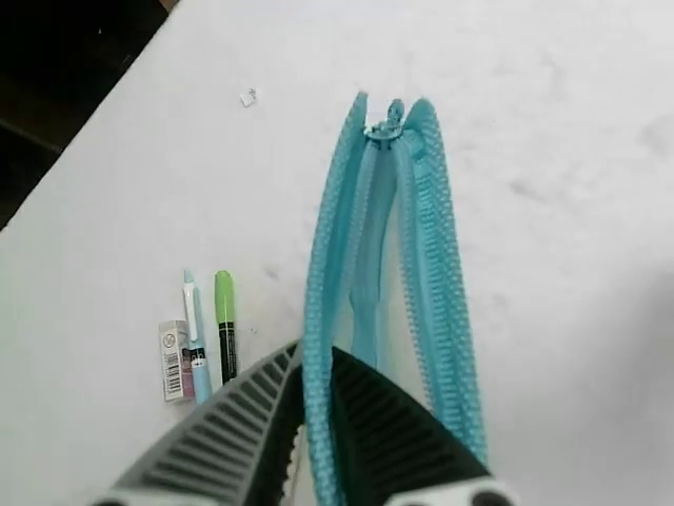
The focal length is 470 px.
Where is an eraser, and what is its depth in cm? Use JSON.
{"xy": [174, 362], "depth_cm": 35.3}
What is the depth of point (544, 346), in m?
0.283
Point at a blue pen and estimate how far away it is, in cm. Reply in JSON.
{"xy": [195, 339], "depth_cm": 35.6}
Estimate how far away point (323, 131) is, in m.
0.374
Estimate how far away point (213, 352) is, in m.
0.359
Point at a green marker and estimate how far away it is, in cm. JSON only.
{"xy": [223, 326], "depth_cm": 35.1}
